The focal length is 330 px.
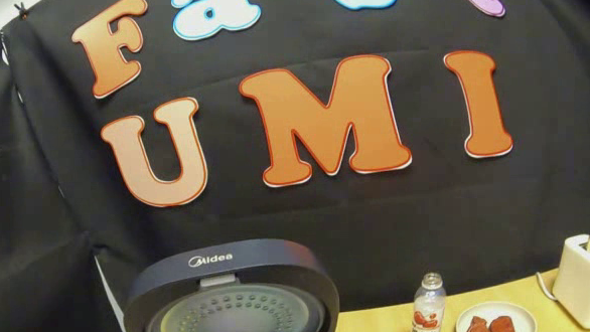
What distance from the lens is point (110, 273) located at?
90.7 cm

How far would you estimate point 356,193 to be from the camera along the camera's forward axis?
2.397 feet

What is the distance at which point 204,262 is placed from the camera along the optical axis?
0.239 m

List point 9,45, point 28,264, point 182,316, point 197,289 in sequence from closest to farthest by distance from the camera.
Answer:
1. point 197,289
2. point 182,316
3. point 28,264
4. point 9,45

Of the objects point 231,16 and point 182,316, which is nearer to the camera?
point 182,316

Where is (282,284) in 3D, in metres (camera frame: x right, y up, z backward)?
(-0.007, -0.109, -0.250)

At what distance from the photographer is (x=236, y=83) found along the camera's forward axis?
2.450 ft

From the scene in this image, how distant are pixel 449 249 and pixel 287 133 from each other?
0.498 m

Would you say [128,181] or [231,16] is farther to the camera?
[128,181]

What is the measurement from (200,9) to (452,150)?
707 millimetres

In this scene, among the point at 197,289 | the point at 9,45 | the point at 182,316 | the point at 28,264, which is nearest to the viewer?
the point at 197,289

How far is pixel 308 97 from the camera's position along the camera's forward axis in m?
0.719

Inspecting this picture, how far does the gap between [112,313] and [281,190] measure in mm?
811

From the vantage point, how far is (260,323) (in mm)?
304

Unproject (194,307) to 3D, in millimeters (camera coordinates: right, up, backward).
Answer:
(-91, -154, -269)

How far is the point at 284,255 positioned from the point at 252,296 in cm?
6.9

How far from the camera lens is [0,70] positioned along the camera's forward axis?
0.744 metres

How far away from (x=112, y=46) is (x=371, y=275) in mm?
995

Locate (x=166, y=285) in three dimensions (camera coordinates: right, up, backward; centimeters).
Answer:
(-10.1, -11.0, -22.9)

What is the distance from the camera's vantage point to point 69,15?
2.582 ft

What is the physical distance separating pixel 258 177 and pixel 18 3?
4.048 ft

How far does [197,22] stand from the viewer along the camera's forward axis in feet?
2.424

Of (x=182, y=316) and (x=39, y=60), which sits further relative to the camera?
(x=39, y=60)
